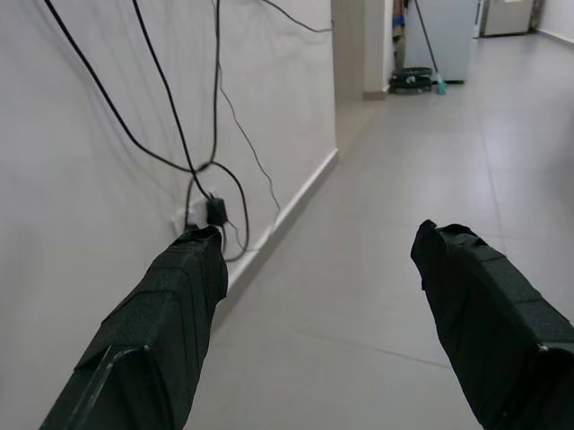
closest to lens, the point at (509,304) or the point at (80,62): the point at (509,304)
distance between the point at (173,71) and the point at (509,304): 0.711 m
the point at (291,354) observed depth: 0.846 m
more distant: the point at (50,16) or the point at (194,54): the point at (194,54)
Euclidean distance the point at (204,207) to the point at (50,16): 0.448 m
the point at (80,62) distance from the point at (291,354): 0.701 m
